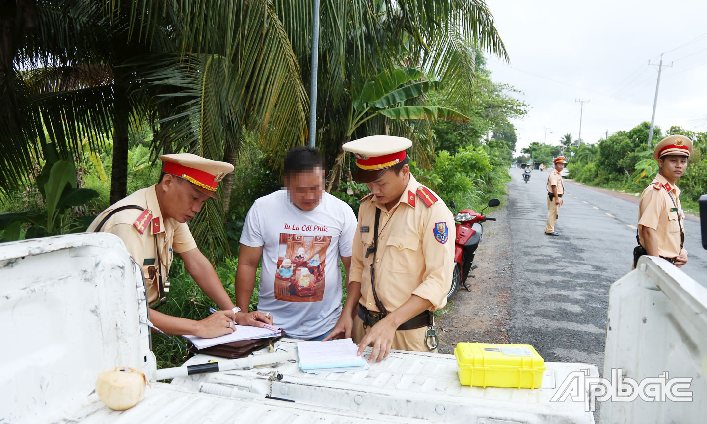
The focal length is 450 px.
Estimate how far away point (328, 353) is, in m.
1.857
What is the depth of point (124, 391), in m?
1.293
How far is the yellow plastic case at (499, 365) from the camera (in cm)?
164.1
